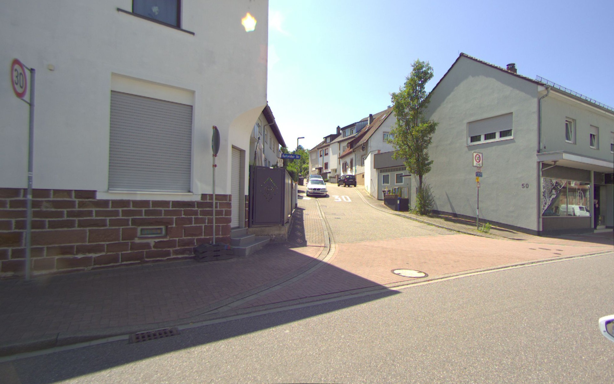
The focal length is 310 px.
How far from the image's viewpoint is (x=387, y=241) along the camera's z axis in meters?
10.6

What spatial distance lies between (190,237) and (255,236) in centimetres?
239

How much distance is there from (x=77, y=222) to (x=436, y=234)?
449 inches

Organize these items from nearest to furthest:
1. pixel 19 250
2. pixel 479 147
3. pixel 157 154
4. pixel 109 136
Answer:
pixel 19 250
pixel 109 136
pixel 157 154
pixel 479 147

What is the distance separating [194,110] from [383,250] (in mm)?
6076

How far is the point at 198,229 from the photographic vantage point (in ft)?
24.6

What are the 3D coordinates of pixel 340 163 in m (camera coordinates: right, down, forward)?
(5.05, -4.85, 51.62)

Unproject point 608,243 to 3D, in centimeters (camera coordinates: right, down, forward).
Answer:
(1145, 180, 1204)

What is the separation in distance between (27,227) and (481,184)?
18.2m

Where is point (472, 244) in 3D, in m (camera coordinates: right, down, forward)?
(5.37, 1.57, 10.38)

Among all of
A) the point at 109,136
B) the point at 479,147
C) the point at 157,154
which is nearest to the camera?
the point at 109,136

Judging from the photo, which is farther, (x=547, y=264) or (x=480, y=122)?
(x=480, y=122)

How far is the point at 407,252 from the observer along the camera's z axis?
8.80 m

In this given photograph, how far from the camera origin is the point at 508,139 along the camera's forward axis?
15665mm

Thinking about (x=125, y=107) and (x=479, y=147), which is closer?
(x=125, y=107)

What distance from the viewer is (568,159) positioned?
48.3ft

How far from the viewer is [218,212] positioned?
779cm

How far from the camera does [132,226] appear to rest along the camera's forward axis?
6683 millimetres

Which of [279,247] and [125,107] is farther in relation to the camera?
[279,247]

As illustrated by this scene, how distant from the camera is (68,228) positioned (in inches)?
238

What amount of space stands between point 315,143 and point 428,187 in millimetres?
58311

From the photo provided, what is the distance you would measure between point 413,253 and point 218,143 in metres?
5.84

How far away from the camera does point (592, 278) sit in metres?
6.33
